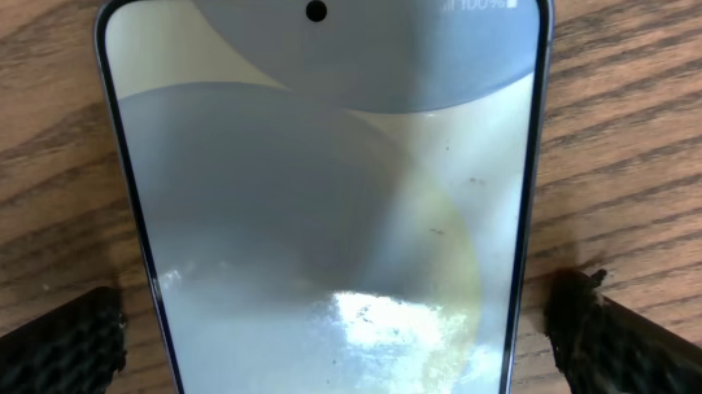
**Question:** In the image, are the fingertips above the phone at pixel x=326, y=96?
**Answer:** no

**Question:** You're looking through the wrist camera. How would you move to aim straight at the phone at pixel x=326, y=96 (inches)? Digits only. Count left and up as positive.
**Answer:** 0.0, 2.0

